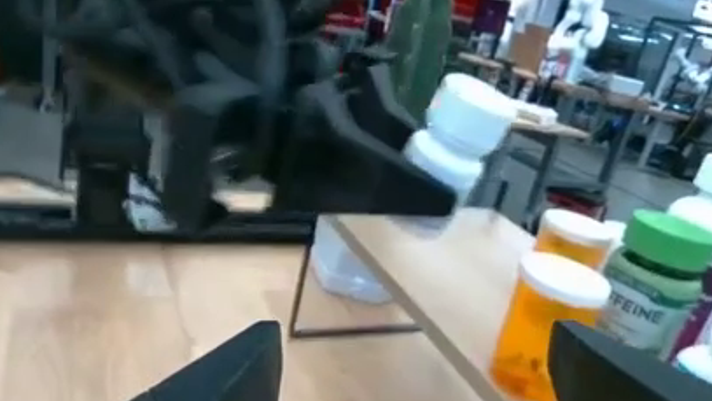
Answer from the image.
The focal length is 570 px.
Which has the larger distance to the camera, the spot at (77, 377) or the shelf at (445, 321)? The spot at (77, 377).
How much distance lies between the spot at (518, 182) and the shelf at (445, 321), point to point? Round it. 411 centimetres.
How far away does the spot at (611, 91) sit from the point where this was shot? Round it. 370 centimetres.
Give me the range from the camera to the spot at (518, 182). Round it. 428 centimetres.
